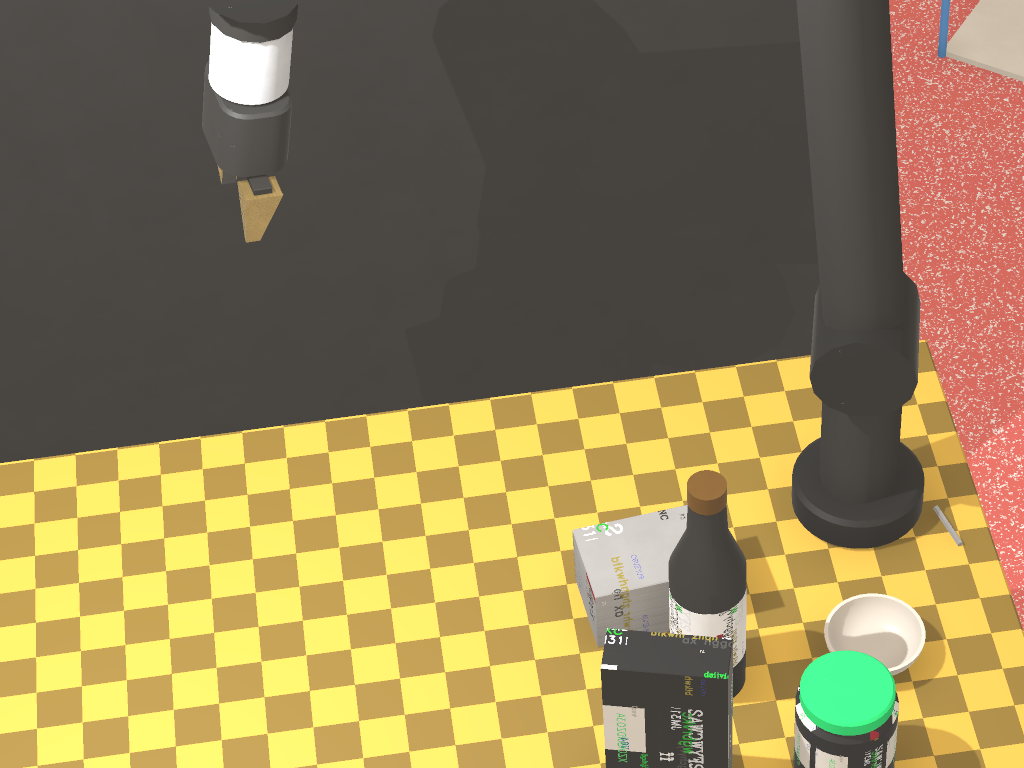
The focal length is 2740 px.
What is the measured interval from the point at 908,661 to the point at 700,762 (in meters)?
0.202

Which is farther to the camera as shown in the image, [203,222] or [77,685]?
[203,222]

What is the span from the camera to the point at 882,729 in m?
2.051

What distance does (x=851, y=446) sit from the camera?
2.224m

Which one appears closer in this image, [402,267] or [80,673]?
[80,673]

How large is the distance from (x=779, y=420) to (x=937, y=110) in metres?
1.338

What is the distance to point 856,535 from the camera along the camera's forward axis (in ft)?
7.438

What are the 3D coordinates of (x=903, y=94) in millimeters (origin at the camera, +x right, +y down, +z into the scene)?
(522, -386, 3651)

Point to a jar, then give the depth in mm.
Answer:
[846,713], 2041 mm

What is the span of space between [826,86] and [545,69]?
60.4 cm

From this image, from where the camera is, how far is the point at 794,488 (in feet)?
7.523

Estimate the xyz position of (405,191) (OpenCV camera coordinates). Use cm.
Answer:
(-10.1, -18.3, 261.0)

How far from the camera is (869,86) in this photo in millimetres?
1955

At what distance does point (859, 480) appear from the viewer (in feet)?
7.390

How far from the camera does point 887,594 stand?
224.9cm

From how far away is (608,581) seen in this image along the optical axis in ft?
7.191

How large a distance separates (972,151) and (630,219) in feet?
3.361

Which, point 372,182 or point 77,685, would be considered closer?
point 77,685
